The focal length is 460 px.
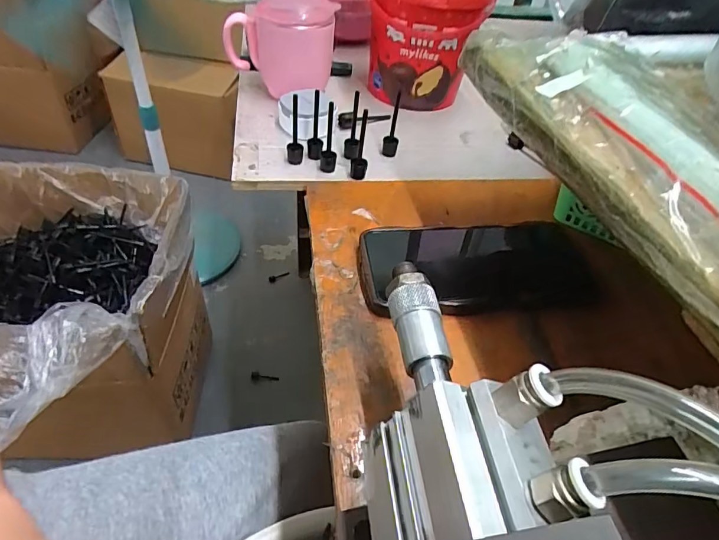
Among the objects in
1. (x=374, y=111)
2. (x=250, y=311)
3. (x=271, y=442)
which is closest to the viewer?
(x=271, y=442)

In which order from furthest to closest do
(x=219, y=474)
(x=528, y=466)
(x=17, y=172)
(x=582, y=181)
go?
(x=17, y=172) > (x=219, y=474) > (x=582, y=181) > (x=528, y=466)

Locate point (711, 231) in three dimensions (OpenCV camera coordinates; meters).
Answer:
(0.122, -0.013, 0.160)

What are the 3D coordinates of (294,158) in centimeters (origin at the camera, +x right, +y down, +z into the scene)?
(-5.9, -10.1, 41.4)

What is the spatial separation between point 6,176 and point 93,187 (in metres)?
0.15

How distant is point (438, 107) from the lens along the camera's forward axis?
0.52m

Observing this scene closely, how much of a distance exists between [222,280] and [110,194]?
47.3 cm

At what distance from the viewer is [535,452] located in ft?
0.51

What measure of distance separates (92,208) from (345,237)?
0.70 meters

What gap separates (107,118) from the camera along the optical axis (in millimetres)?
1558

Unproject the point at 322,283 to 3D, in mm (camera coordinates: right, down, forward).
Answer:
(-26, 10, 319)

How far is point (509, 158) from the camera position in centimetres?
47.8

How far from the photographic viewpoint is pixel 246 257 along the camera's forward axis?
1320 mm

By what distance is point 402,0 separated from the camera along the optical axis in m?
0.43

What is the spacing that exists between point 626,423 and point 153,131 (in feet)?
3.65

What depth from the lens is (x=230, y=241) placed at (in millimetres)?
1326

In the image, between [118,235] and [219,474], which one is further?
[118,235]

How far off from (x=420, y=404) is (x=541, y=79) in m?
0.19

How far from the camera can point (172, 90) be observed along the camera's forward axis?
140.2 cm

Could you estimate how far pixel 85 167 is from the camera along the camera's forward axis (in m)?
0.82

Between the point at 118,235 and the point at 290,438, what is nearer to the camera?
the point at 290,438

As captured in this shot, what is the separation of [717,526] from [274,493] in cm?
31.5

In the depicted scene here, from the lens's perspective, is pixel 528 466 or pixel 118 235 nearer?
pixel 528 466
